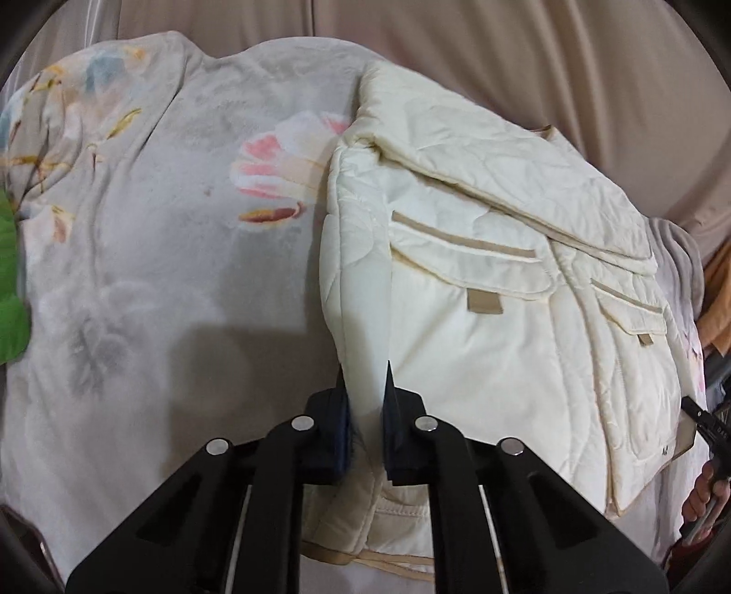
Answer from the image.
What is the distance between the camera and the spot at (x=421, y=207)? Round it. 0.22 m
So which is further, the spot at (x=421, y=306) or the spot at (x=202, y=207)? the spot at (x=202, y=207)
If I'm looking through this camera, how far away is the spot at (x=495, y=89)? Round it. 0.37 m
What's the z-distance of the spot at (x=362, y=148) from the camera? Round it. 0.23 m
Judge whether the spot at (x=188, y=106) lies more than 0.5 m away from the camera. no
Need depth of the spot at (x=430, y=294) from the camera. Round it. 0.19 m
